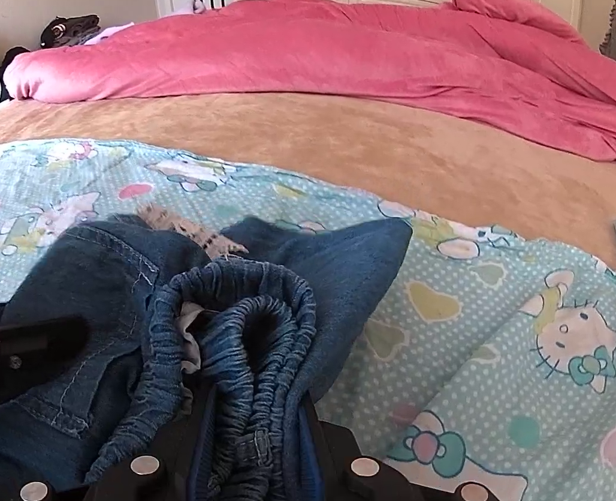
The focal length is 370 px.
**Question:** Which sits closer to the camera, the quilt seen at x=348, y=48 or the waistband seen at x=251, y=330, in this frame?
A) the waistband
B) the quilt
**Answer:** A)

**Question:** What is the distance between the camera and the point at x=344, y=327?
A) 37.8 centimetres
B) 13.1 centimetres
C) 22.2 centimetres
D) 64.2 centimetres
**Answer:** B)

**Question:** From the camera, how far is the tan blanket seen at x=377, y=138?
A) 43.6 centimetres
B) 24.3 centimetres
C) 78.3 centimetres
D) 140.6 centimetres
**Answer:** A)

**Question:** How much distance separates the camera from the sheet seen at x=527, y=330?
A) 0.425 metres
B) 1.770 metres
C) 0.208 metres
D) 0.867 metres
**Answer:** C)

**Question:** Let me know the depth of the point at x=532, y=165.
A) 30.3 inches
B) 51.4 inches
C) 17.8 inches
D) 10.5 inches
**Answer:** C)

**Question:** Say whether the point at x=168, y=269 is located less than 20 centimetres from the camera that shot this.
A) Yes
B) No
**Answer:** A)

